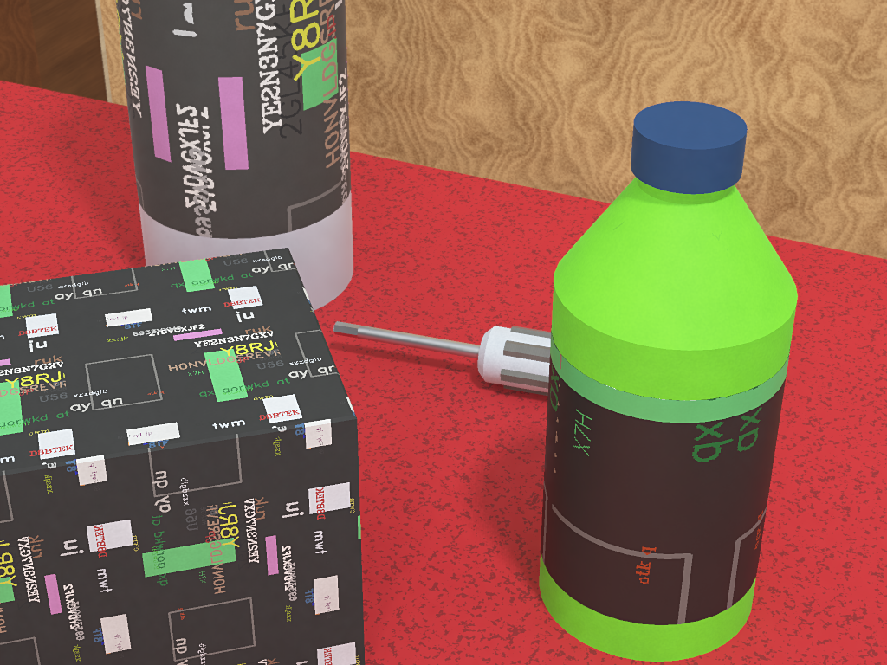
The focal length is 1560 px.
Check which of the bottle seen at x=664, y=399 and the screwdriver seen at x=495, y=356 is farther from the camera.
The screwdriver
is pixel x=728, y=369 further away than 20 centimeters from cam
Yes
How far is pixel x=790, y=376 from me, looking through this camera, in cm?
60.4 centimeters
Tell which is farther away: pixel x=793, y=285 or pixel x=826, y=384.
Pixel x=826, y=384
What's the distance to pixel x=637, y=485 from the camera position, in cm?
44.0 centimeters
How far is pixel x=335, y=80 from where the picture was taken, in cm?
60.5 centimeters
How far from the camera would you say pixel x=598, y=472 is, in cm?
44.4 centimeters
